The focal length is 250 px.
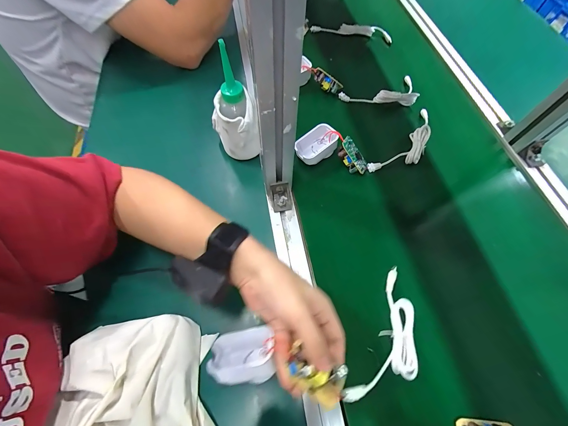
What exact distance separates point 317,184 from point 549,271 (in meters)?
0.377

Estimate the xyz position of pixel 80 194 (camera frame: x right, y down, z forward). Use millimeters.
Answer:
(-203, -18, 250)

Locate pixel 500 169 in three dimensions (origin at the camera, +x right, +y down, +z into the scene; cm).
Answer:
(41.8, -8.3, 48.4)

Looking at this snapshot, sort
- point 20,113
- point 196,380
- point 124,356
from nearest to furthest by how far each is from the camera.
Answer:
point 124,356 < point 196,380 < point 20,113

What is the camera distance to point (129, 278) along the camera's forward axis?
0.340 meters

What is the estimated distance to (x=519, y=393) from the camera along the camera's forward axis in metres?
0.353

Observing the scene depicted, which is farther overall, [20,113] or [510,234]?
[20,113]

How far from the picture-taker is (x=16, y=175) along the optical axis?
0.213 m

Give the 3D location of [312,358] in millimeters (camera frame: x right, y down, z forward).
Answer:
(27, 137, 236)

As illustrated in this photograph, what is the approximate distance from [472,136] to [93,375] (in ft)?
2.245

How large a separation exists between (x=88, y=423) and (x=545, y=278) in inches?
24.02

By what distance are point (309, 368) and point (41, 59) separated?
765mm

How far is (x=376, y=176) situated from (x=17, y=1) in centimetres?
70.6

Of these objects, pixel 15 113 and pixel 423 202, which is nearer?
pixel 423 202

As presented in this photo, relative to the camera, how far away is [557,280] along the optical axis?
37.7 centimetres

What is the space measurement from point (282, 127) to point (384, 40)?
515 millimetres

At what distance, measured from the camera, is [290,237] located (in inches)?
14.64

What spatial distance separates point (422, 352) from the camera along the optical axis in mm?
426

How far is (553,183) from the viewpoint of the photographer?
42.1cm

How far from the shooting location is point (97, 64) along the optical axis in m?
0.561

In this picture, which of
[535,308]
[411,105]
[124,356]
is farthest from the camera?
[411,105]

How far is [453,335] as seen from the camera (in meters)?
0.422

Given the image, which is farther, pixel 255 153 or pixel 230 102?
pixel 255 153
